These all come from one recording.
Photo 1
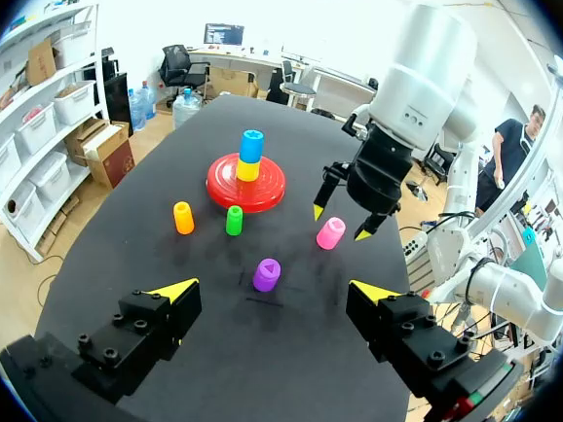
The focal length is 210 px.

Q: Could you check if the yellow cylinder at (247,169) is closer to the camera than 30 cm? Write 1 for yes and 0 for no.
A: 0
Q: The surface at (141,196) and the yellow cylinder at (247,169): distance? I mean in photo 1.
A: 24.5 cm
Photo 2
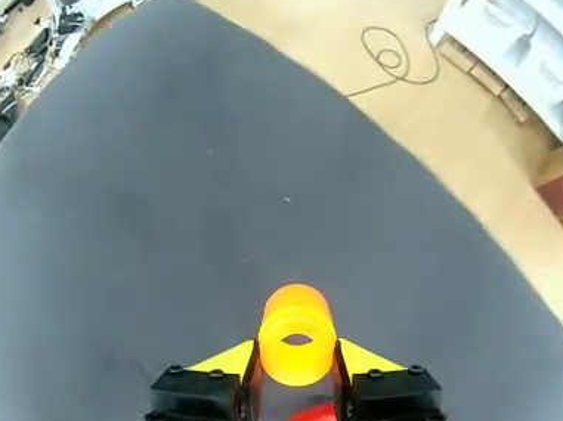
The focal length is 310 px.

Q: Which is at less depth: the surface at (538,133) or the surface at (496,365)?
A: the surface at (496,365)
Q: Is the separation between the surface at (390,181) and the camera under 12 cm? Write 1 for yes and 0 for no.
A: 0
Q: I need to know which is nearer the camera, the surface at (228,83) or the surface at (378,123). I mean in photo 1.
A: the surface at (378,123)
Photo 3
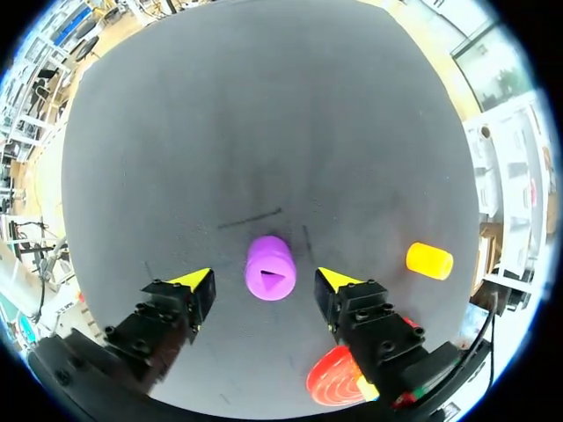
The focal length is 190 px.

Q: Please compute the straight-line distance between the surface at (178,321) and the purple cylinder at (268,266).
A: 5.6 cm
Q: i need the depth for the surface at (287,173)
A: 15.3 cm
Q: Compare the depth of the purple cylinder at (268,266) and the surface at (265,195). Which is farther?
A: the surface at (265,195)
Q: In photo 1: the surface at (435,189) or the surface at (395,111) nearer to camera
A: the surface at (395,111)
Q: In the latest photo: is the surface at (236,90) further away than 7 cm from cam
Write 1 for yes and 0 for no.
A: 1
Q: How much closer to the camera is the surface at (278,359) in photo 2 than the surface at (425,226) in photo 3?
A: 3.5 cm
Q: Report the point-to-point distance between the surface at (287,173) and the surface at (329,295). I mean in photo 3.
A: 10.0 cm
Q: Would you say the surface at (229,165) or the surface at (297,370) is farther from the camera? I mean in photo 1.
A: the surface at (229,165)
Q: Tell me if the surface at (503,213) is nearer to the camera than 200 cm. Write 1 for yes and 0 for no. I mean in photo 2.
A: 1
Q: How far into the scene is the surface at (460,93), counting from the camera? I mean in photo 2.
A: 116.7 cm
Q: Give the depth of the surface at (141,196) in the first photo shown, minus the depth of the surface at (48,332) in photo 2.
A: 11.2 cm
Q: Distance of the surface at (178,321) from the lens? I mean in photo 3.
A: 6.3 cm
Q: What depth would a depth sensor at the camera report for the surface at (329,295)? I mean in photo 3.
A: 8.8 cm
